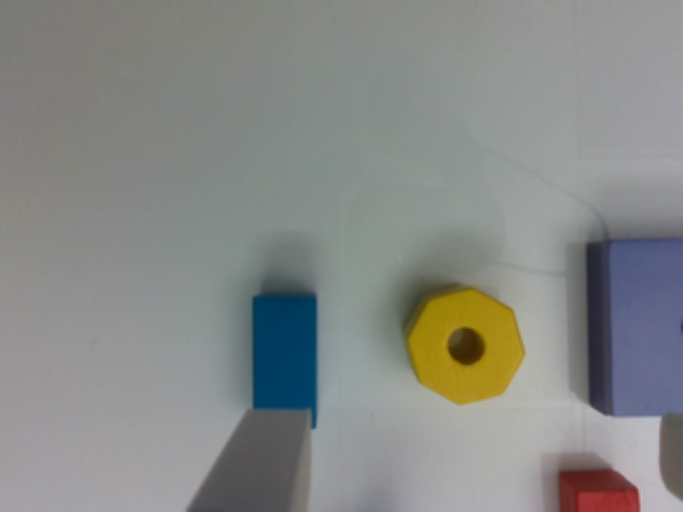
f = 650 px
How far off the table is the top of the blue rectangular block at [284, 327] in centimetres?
Its top is 3 centimeters up.
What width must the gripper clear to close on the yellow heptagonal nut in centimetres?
Something like 5 centimeters.
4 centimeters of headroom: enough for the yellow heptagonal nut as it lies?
yes
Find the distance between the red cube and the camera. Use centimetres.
It's 29 centimeters away.
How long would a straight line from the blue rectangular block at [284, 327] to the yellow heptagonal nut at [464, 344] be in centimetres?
Around 8 centimeters, point to point.
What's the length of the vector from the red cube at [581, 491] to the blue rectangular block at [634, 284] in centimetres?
Close to 10 centimeters.
